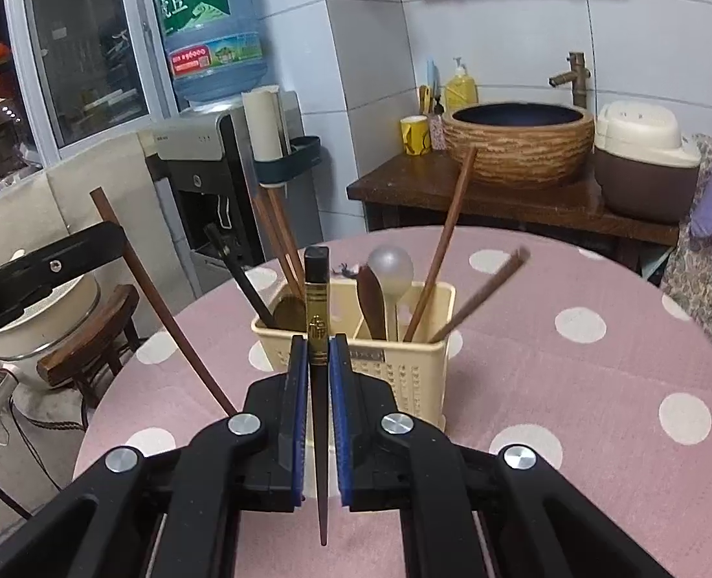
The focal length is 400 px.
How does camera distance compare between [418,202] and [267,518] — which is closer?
[267,518]

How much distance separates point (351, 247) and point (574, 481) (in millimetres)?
521

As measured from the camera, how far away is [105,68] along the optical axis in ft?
2.85

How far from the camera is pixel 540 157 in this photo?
71.9 centimetres

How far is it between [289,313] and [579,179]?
78.9cm

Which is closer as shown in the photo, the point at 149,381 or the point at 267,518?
the point at 267,518

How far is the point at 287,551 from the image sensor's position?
10.76 inches

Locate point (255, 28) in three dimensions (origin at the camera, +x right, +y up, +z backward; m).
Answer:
(-0.249, 0.669, -0.840)

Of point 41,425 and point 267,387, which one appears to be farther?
point 41,425

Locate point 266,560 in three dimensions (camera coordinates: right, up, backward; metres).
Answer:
(-0.066, -0.227, -0.266)

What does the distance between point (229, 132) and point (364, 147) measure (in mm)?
369

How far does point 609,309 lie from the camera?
44.9cm

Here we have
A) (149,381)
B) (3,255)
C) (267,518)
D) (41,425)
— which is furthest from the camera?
(3,255)

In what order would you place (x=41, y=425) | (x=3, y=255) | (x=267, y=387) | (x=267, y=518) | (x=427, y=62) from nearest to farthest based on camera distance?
(x=267, y=387) → (x=267, y=518) → (x=41, y=425) → (x=3, y=255) → (x=427, y=62)

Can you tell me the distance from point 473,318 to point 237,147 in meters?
0.67

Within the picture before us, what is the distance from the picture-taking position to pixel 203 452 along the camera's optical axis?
70mm

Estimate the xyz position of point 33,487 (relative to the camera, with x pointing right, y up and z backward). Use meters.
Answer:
(-0.845, -0.584, -0.715)

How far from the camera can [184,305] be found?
122.0 centimetres

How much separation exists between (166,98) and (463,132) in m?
0.88

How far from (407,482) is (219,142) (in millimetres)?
896

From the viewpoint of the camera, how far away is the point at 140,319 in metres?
1.09

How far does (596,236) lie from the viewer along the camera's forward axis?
71.2 cm

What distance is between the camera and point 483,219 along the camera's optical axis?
84.5 cm
